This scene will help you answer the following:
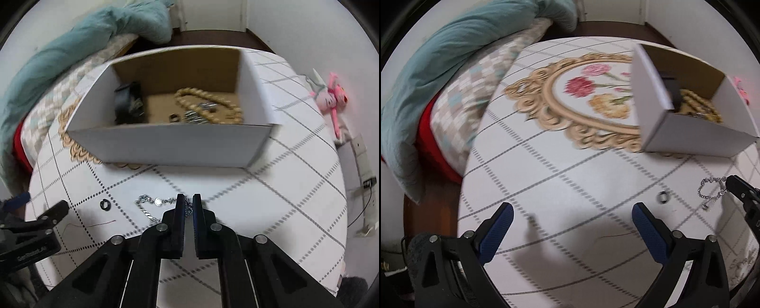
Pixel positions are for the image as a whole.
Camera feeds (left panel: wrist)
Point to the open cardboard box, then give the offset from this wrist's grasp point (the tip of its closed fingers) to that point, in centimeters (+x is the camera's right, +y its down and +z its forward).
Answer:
(170, 144), offset (-1.5, -4.9, -1.9)

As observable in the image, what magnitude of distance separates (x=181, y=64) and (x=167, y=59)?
0.062 ft

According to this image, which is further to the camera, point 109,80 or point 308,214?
point 109,80

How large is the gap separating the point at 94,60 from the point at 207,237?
60.6 cm

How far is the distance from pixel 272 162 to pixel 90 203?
0.707 ft

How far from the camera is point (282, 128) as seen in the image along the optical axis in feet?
0.515

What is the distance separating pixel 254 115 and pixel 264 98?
0.101ft

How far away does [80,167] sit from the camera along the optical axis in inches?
6.51

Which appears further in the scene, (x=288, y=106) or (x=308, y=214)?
(x=288, y=106)

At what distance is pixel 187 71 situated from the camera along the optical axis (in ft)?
0.537

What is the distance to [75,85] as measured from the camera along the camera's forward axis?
30.0 centimetres

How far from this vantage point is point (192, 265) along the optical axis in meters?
0.109

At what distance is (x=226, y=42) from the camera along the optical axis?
116.8cm

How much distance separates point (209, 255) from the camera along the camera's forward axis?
0.062 m

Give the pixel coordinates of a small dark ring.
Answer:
(105, 205)

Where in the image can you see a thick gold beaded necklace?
(208, 104)

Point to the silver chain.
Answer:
[158,202]

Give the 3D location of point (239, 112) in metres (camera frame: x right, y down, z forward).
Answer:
(0.062, -0.059, 0.163)

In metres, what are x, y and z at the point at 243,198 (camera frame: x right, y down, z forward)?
(0.053, 0.036, 0.130)

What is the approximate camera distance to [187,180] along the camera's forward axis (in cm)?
14.4

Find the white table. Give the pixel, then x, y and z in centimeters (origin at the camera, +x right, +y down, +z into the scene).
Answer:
(284, 189), at (10.1, 3.0, 12.7)

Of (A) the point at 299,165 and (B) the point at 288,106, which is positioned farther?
(B) the point at 288,106
